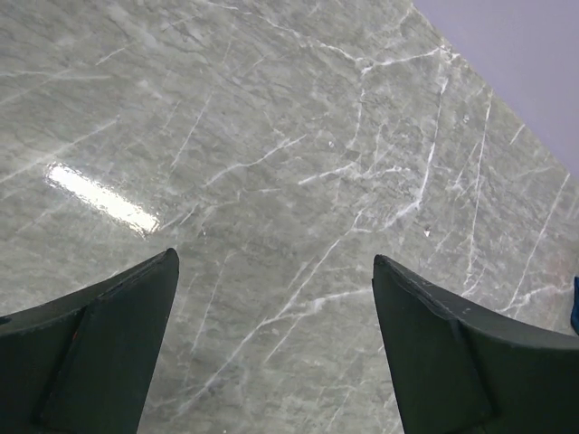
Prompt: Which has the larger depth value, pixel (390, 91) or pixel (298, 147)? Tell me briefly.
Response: Pixel (390, 91) is farther.

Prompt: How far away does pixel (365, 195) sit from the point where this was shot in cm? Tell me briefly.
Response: That's 42.2 centimeters.

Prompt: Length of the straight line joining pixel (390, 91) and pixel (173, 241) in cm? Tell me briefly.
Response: approx 33.3 centimeters

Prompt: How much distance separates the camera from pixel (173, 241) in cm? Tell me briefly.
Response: 31.8 centimeters.

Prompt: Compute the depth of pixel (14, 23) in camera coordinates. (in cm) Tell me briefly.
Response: Approximately 28.1 centimeters.

